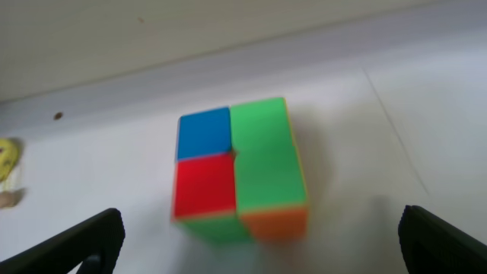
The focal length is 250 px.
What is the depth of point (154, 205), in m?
0.164
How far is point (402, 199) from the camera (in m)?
0.133
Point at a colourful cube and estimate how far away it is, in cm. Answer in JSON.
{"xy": [240, 197], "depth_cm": 10.0}
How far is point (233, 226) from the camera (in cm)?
11.1
